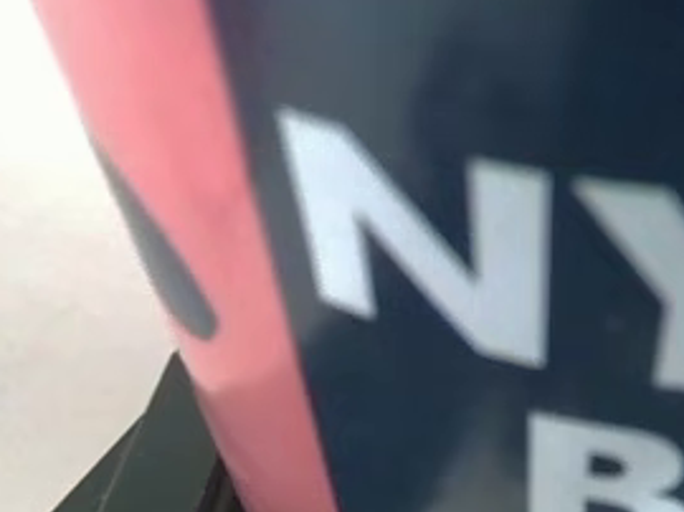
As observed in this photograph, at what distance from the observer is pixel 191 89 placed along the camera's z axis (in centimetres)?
4.6

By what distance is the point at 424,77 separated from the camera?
0.127 ft

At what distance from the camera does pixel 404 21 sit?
38 mm

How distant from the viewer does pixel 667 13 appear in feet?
0.113

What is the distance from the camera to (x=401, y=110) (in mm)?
40

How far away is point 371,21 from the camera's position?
0.126ft
